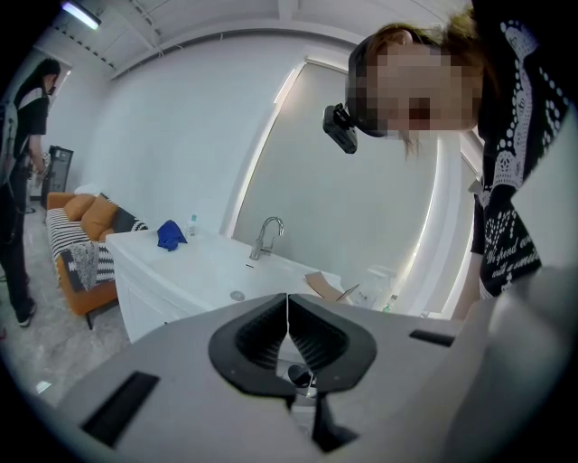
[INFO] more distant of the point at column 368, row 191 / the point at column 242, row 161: the point at column 368, row 191
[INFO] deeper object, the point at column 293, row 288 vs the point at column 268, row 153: the point at column 268, row 153
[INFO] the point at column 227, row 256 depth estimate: 655 mm
